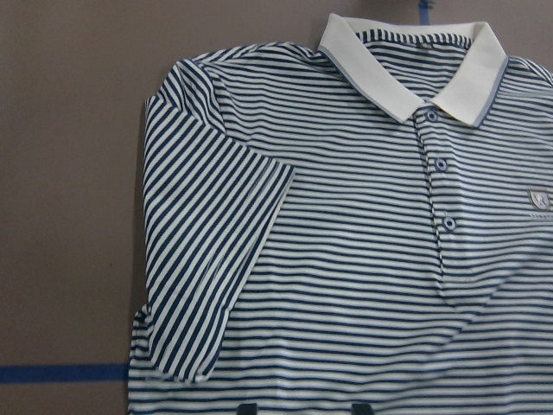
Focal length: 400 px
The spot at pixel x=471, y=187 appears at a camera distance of 34 cm.
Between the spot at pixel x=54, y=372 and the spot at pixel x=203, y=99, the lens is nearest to the spot at pixel x=54, y=372.
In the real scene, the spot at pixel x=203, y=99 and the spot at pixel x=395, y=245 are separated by 18 cm, point to point.
